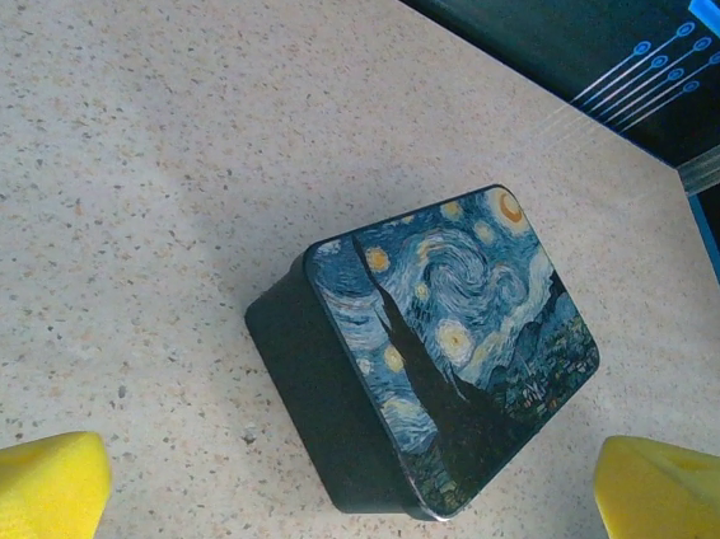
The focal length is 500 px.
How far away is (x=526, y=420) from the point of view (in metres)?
0.246

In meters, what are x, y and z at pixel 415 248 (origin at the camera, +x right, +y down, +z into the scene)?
(0.027, -0.010, 0.249)

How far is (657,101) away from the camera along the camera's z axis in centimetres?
66.3

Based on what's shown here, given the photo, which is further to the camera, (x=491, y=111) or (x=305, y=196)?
(x=491, y=111)

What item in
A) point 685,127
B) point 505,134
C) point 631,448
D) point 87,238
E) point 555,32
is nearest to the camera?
point 631,448

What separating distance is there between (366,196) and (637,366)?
0.317 meters

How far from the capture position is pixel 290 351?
0.770 feet

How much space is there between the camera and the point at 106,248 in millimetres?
238

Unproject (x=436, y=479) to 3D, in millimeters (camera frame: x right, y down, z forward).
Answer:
(32, 87, 203)

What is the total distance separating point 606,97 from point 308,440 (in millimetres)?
616

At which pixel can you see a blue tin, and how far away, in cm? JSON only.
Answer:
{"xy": [445, 343], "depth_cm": 23.6}

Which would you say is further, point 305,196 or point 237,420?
point 305,196

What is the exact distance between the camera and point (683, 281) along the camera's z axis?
1.998ft

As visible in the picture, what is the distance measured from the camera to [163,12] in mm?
317

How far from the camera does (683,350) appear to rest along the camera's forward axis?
0.538 metres

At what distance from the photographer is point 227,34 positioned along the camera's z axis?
0.342 metres

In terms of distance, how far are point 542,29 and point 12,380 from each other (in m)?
0.590
